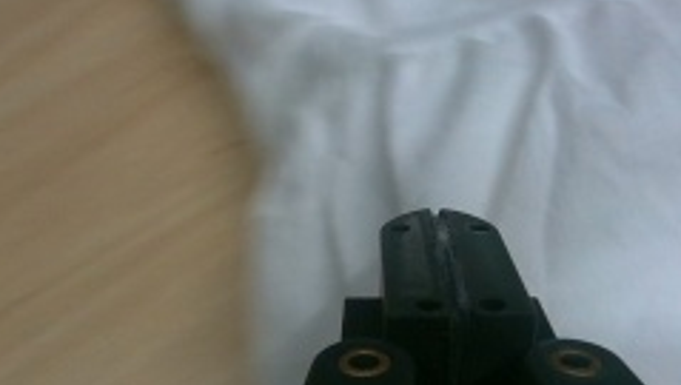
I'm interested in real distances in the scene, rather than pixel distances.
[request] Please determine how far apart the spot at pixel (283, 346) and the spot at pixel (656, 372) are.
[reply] 0.119 meters
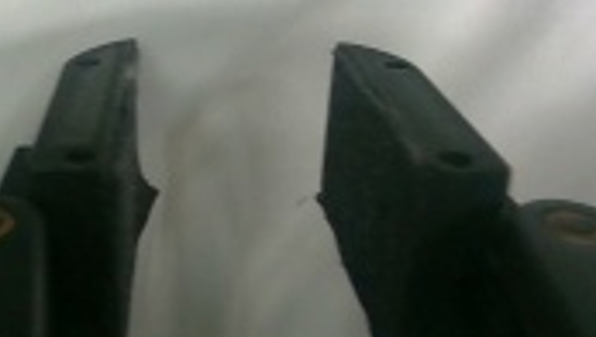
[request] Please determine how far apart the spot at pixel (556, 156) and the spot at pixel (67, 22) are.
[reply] 0.104 meters
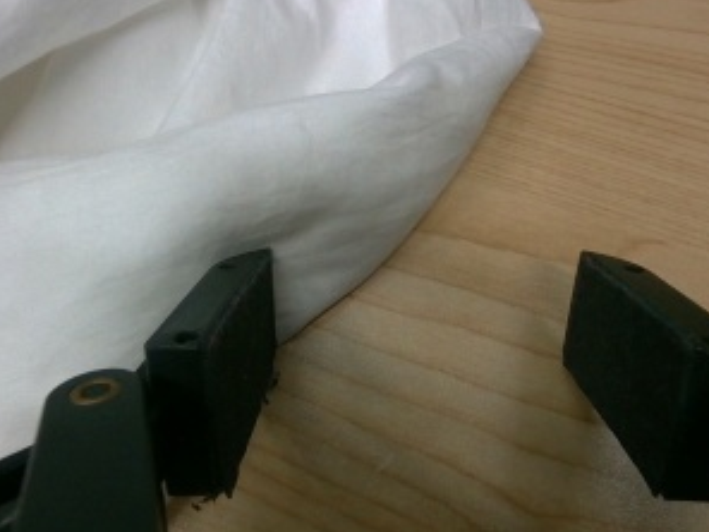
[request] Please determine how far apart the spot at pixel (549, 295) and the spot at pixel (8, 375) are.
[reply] 0.108 meters
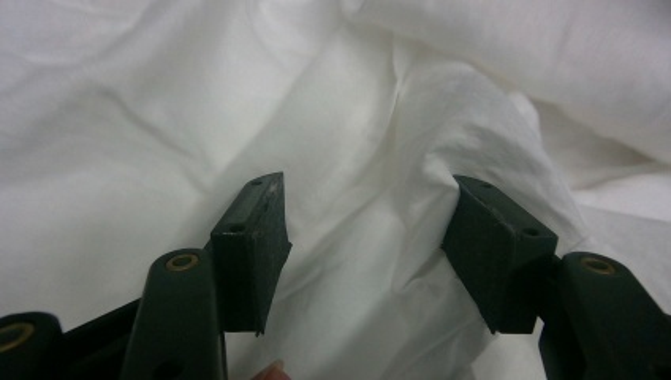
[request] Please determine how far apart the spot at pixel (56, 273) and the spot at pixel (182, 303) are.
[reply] 0.089 meters
